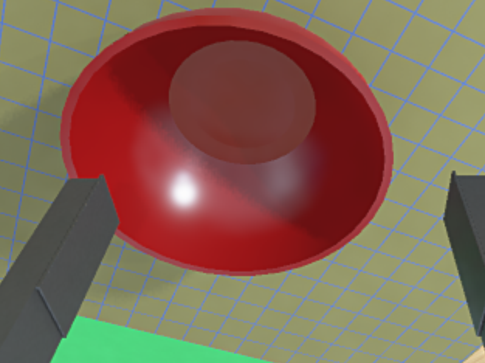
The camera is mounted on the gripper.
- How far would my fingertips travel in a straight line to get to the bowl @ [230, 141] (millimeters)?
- About 111 millimeters.
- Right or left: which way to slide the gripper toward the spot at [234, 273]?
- Left, as far as I can tell.
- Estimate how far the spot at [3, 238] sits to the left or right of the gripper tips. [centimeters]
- Around 15.2 centimeters left.
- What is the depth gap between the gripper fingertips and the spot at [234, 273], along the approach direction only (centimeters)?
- The spot at [234, 273] is 5.2 centimeters ahead.
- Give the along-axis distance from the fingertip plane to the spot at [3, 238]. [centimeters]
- Looks like 9.4 centimeters.
